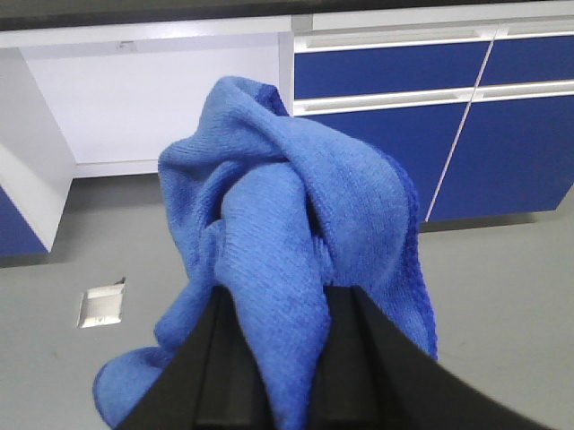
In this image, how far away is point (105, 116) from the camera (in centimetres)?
135.2

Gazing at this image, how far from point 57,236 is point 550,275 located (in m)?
1.473

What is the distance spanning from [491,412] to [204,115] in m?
0.125

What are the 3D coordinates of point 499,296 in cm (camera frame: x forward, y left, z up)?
(123.9, -58.4, -27.1)

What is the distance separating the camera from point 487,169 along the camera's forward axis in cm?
117.1

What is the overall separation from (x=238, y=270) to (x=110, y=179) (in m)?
1.583

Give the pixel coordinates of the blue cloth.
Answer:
[296, 206]

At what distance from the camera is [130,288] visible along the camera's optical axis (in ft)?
4.177

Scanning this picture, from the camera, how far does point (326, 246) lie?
0.373 feet

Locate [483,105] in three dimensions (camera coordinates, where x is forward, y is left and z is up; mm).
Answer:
(1006, -440, 211)

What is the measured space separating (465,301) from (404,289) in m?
1.199

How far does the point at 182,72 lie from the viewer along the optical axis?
1.262 meters

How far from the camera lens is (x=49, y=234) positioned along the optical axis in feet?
4.125

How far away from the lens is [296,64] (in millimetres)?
872

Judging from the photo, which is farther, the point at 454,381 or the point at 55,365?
the point at 55,365

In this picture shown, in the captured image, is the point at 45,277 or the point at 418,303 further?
the point at 45,277

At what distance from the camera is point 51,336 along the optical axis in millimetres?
1177
